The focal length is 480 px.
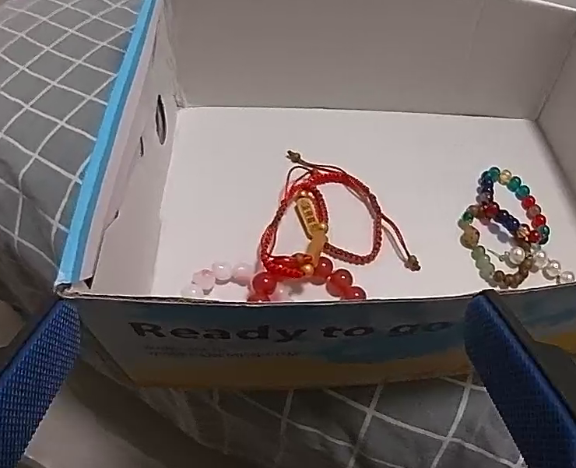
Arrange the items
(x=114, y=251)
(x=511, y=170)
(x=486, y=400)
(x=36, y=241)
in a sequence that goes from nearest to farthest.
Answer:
(x=114, y=251) → (x=486, y=400) → (x=36, y=241) → (x=511, y=170)

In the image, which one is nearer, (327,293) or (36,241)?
(327,293)

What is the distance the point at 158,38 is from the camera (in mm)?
279

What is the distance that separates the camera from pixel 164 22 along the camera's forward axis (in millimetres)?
296

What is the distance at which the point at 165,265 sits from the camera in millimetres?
289

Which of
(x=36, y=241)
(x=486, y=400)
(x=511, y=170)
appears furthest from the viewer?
(x=511, y=170)

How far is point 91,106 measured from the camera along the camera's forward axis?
0.367m

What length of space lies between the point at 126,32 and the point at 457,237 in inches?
14.61

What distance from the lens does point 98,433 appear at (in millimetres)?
730

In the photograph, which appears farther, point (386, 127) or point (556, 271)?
point (386, 127)

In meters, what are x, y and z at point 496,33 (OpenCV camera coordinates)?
(0.165, -0.151, 0.325)

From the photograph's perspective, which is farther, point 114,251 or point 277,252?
point 277,252

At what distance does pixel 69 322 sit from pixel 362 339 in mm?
114

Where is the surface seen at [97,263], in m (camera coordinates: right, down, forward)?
(-0.075, 0.013, 0.179)

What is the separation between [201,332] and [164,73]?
21.1 centimetres

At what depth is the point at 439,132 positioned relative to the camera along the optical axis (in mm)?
376

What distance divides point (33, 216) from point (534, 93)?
429 millimetres

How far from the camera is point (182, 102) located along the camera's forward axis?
1.198 feet

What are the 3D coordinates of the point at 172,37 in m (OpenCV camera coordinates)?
(-0.083, -0.139, 0.315)

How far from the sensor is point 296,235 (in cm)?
30.8

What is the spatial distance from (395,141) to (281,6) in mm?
137

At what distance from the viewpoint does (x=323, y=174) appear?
1.091 feet

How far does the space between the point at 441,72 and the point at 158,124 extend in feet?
0.735
